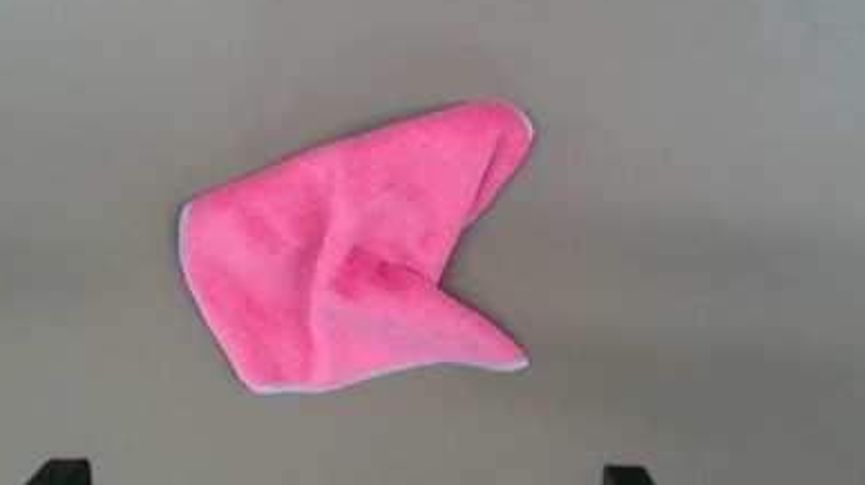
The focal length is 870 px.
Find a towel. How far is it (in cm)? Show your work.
Pixel: (358, 262)
Edge pixels: (350, 140), (377, 377)
Span in the image = sqrt((377 - 350)^2 + (377 - 140)^2) = 239 px
Actual span: about 15.3 cm
Depth = focal length * actual span / span in the image = 870 * 15.3 / 239 = 55.7 cm
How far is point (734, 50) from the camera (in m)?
0.518
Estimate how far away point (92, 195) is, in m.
0.523
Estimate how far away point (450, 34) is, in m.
0.512
